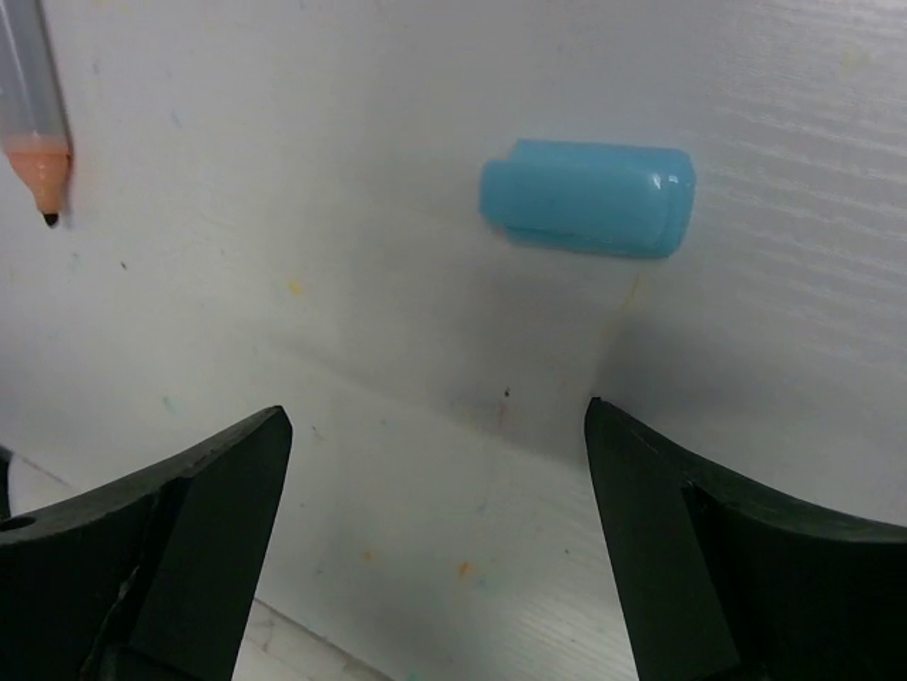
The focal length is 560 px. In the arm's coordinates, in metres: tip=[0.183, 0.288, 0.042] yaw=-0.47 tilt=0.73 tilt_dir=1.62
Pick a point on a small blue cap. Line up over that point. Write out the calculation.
Small blue cap: pixel (615, 199)
Going straight down, the gripper lands at: (462, 396)
Gap right in the picture ≈ 0.043 m
Gap up in the picture ≈ 0.055 m
Picture right, in the arm's axes = (cos(yaw), sin(yaw)) = (cos(-0.47), sin(-0.47)) = (0.892, -0.453)
Picture up, in the arm's axes = (-sin(yaw), cos(yaw)) = (0.453, 0.892)
Move = gap right × picture right + gap up × picture up = 0.043 × (0.892, -0.453) + 0.055 × (0.453, 0.892) = (0.063, 0.030) m
Goal = tip + move = (0.183, 0.288) + (0.063, 0.030) = (0.246, 0.318) m
Distance to move = √(0.063² + 0.030²) = 0.070 m
Lined up before the move (within 0.02 m)? 0.070 ≥ 0.02, so no
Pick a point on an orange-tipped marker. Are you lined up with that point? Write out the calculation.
Orange-tipped marker: pixel (33, 128)
Going straight down, the gripper lands at: (462, 396)
Gap right in the picture ≈ -0.149 m
Gap up in the picture ≈ 0.081 m
Picture right, in the arm's axes = (cos(yaw), sin(yaw)) = (cos(-0.47), sin(-0.47)) = (0.892, -0.453)
Picture up, in the arm's axes = (-sin(yaw), cos(yaw)) = (0.453, 0.892)
Move = gap right × picture right + gap up × picture up = -0.149 × (0.892, -0.453) + 0.081 × (0.453, 0.892) = (-0.096, 0.140) m
Goal = tip + move = (0.183, 0.288) + (-0.096, 0.140) = (0.087, 0.428) m
Distance to move = √((-0.096)² + 0.140²) = 0.170 m
Lined up (within 0.02 m)? 0.170 ≥ 0.02, so no
